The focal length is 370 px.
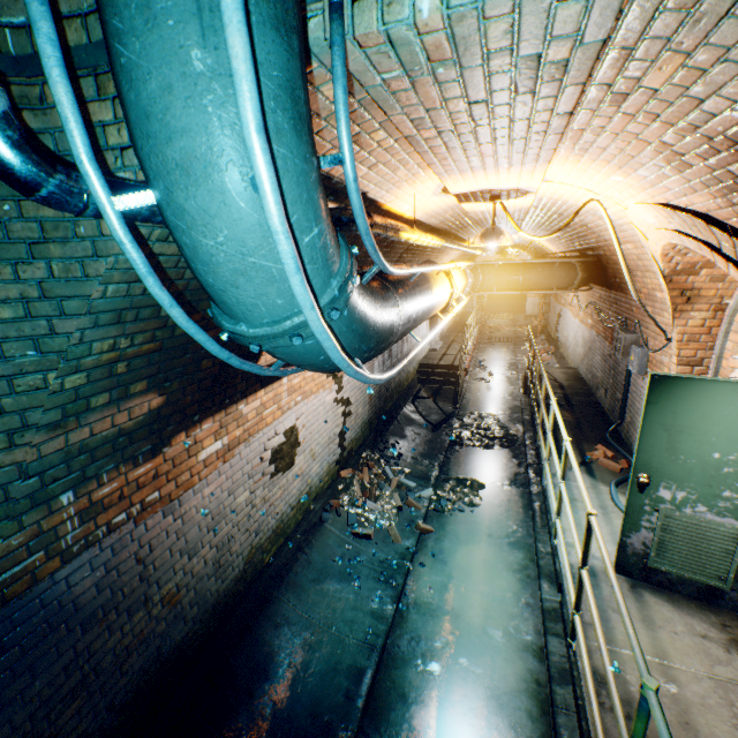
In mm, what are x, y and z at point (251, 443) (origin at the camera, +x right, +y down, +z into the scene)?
(-1248, 793, 3936)

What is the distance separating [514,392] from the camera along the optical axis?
11.8 metres

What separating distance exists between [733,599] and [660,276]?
10.2 ft

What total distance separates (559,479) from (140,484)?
4.03m

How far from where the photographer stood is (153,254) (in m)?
2.00

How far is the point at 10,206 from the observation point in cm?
171

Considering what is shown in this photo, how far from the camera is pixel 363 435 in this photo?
24.2ft

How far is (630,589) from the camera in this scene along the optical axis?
3.56 m

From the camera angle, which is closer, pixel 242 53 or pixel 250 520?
pixel 242 53

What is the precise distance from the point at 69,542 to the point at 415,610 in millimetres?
3795

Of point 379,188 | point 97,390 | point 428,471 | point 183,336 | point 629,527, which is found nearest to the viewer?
point 97,390

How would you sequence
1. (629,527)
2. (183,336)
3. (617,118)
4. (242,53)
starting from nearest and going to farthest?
(242,53)
(617,118)
(183,336)
(629,527)

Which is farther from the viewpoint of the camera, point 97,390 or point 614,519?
point 614,519

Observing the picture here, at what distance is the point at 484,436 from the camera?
28.7 feet

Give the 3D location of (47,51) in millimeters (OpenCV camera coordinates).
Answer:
(-717, -709, 824)

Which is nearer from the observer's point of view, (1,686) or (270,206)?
(270,206)

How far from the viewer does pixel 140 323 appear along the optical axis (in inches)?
89.2

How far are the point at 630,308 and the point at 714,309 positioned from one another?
235cm

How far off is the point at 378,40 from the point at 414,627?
5.14 meters

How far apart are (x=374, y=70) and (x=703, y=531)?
4313 mm

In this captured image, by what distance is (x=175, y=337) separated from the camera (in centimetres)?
262

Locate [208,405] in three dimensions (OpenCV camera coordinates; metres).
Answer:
(-1.41, 0.32, 3.23)

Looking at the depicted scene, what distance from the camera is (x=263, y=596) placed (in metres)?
4.18
